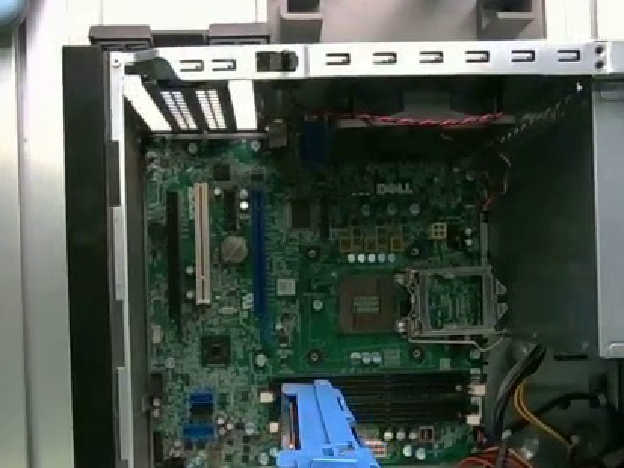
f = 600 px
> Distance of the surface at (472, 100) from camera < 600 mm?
Yes.
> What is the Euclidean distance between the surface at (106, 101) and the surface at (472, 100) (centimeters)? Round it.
That's roughly 18 cm.
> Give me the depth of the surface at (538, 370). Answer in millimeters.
Roughly 451 mm.
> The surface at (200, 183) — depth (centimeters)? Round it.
Somewhere near 44 cm.
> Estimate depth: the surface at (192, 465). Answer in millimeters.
Estimated at 412 mm.
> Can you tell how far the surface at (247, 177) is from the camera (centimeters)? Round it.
44 cm or so.
